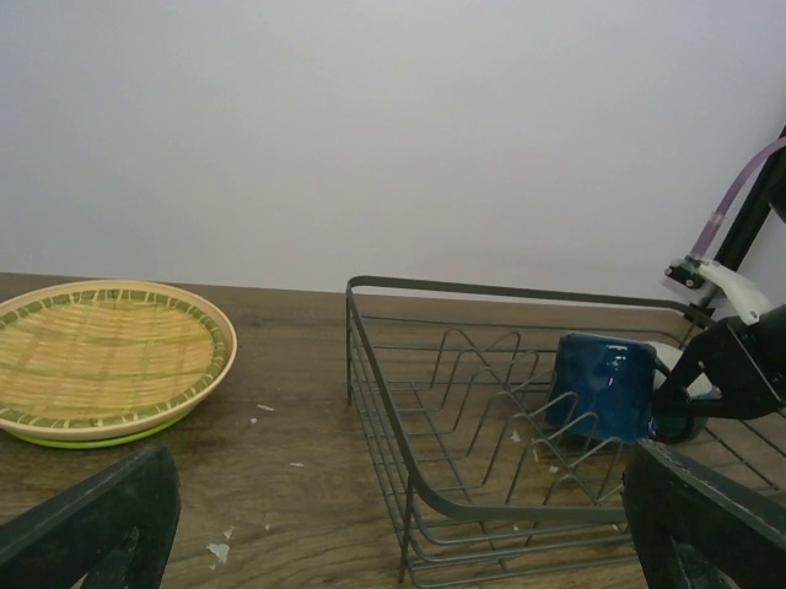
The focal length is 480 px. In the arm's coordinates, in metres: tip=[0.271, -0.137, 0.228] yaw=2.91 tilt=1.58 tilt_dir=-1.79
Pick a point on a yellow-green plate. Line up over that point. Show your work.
Yellow-green plate: pixel (79, 443)
Where the gripper would land: below the picture
Error right in the picture ≈ -0.186 m
Error up in the picture ≈ 0.187 m
Picture right, in the arm's axes = (cos(yaw), sin(yaw)) = (cos(2.91), sin(2.91)) = (-0.973, 0.230)
Picture up, in the arm's axes = (-sin(yaw), cos(yaw)) = (-0.230, -0.973)
Move = error right * picture right + error up * picture up = -0.186 * (-0.973, 0.230) + 0.187 * (-0.230, -0.973) = (0.138, -0.225) m
New position = tip + move = (0.271, -0.137) + (0.138, -0.225) = (0.409, -0.362) m
Distance to move = sqrt(0.138^2 + (-0.225)^2) = 0.264 m
Lined up to begin with (within 0.02 m)? 0.264 >= 0.02, so no
